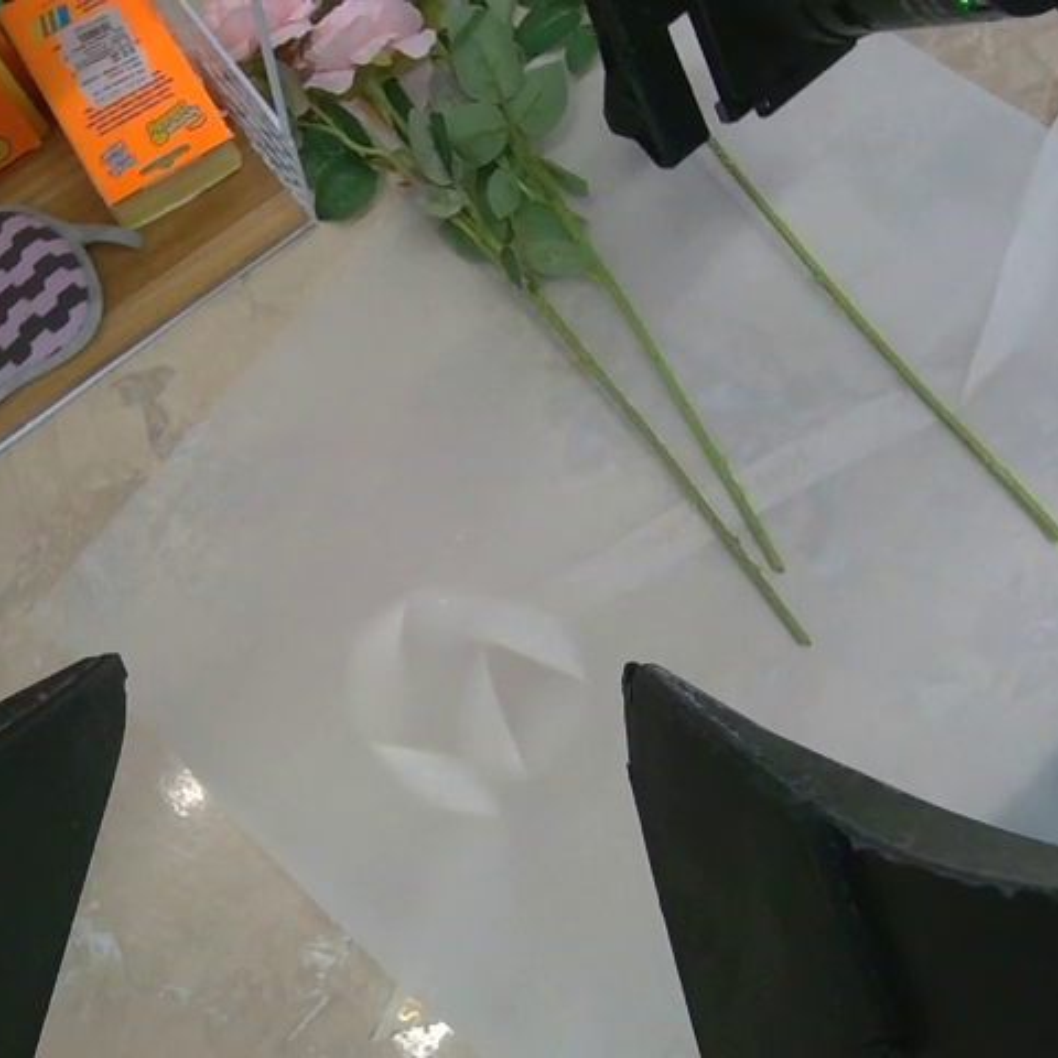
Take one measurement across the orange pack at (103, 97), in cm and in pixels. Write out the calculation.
True size ≈ 7.0 cm
Edges: (59, 123), (181, 53)
Size in the image = sqrt((181 - 59)^2 + (123 - 53)^2) = 141 px
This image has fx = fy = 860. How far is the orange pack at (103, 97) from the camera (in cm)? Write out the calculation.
Distance = focal length * true size / size in the image = 860 * 7.0 / 141 = 42.7 cm
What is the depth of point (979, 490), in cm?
44.0
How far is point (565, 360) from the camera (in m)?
0.457
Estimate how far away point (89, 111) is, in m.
0.421
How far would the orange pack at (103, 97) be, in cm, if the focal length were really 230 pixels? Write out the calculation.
Distance = focal length * true size / size in the image = 230 * 7.0 / 141 = 11.4 cm
